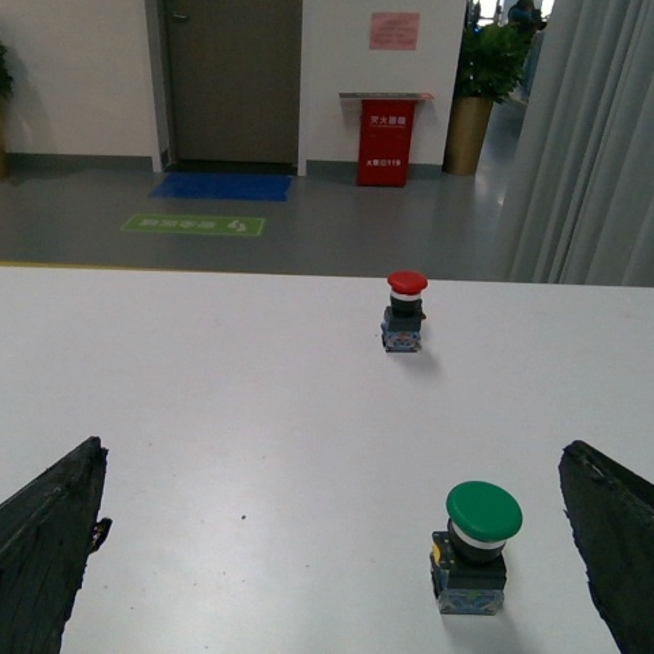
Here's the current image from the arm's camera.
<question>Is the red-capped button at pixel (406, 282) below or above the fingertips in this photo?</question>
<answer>The red-capped button at pixel (406, 282) appears above the fingertips in the photo.</answer>
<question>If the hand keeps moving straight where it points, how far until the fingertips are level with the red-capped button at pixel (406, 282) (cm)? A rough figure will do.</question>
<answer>Around 39 centimeters forward.</answer>
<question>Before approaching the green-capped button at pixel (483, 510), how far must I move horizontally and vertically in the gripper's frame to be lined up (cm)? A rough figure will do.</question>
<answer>Move the gripper 9 centimeters right and 14 centimeters down.</answer>
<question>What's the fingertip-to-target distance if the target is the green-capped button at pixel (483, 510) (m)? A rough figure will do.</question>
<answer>Close to 0.20 meters.</answer>
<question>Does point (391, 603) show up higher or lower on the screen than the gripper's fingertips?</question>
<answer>In the picture, point (391, 603) appears lower than the gripper's fingertips.</answer>
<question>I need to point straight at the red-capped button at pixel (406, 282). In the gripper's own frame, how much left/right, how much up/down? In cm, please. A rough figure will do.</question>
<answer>To center the red-capped button at pixel (406, 282) on the tool axis, the gripper moves 11 centimeters right and 14 centimeters down.</answer>
